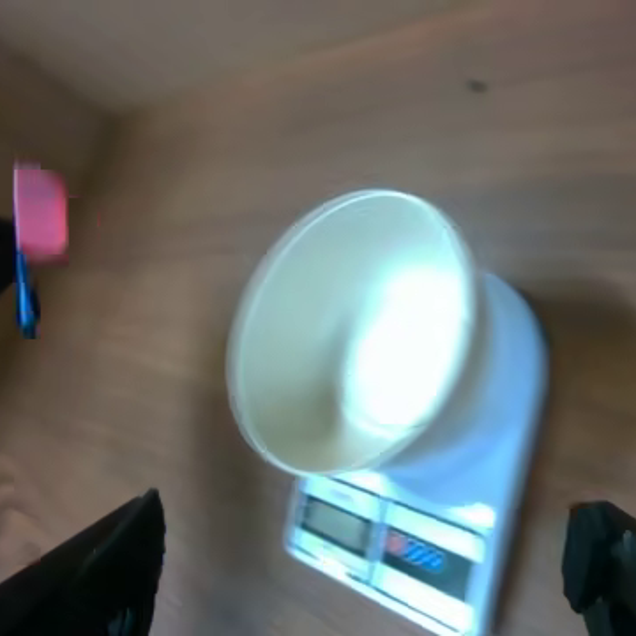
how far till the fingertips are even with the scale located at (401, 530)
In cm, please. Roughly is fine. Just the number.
19
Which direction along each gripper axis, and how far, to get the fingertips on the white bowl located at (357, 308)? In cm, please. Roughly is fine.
1 to the left / 9 down / 29 forward
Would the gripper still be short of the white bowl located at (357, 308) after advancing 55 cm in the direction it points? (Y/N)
N
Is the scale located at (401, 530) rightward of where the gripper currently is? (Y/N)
Y
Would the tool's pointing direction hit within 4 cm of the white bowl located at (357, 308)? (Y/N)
N
